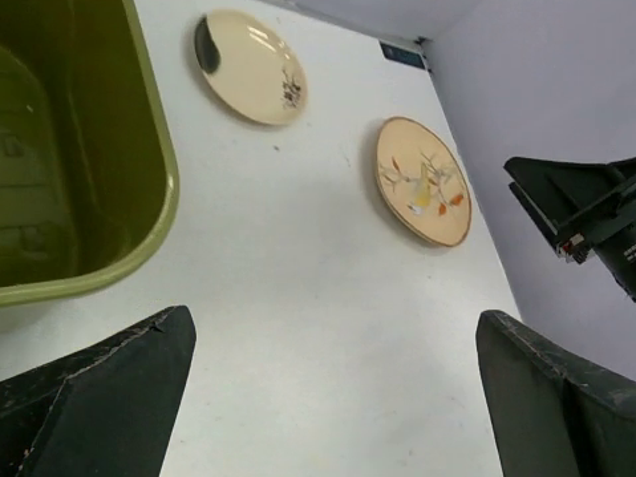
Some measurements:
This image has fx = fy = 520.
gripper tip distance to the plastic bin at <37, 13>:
37.5 centimetres.
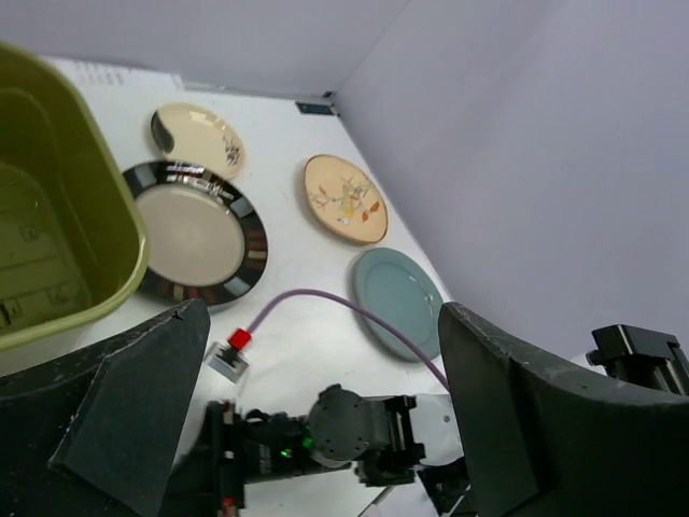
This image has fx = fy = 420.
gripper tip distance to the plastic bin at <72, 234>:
41.0 centimetres.
